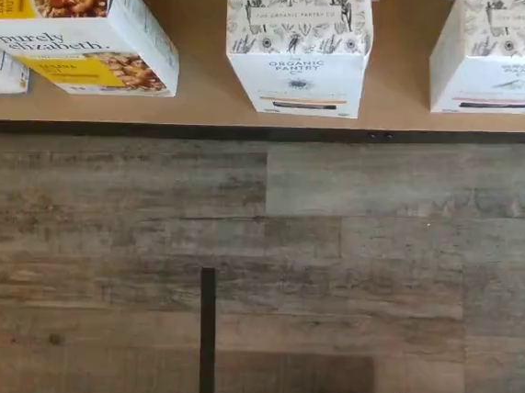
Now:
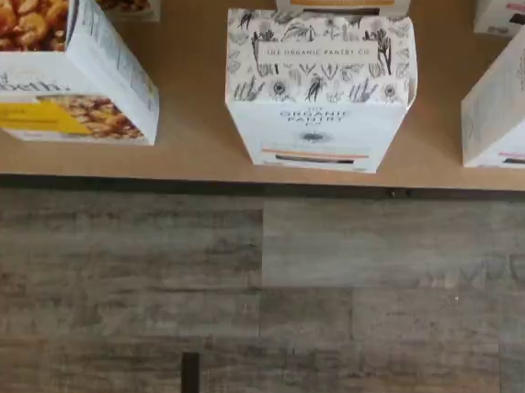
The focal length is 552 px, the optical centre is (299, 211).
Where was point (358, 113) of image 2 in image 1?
[328, 62]
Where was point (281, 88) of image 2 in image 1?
[268, 43]
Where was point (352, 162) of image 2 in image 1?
[335, 107]
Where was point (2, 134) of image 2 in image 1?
[53, 88]
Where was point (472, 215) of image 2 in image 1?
[443, 155]
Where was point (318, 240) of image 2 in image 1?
[313, 177]
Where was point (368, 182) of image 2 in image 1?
[351, 126]
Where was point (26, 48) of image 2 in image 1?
[77, 15]
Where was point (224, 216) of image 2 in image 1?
[235, 157]
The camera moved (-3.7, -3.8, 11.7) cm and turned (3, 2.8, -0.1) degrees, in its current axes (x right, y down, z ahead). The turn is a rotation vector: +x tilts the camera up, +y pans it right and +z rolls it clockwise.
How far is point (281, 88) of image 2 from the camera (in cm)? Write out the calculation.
Match in image 1: (268, 43)
Lens distortion: small
Corrected for the turn = (268, 43) rotated by (-3, -2.8, 0.1) degrees = (242, 73)
Disparity in x = 242 - 281 = -39 px
Pixels from centre = 242 - 299 = -57 px
Depth = (focal length * move right - pixels from centre * move ahead) / disparity = (552 * (-3.7) - (-57) * 11.7) / (-39) = (-2042.4 - (-666.9)) / (-39) = -1375.5 / (-39) = 35.3 cm
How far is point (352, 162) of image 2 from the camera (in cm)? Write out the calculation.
Match in image 1: (335, 107)
Lens distortion: small
Corrected for the turn = (335, 107) rotated by (-3, -2.8, 0.1) degrees = (308, 137)
Disparity in x = 308 - 352 = -44 px
Pixels from centre = 308 - 299 = 9 px
Depth = (focal length * move right - pixels from centre * move ahead) / disparity = (552 * (-3.7) - 9 * 11.7) / (-44) = (-2042.4 - 105.3) / (-44) = -2147.7 / (-44) = 48.8 cm
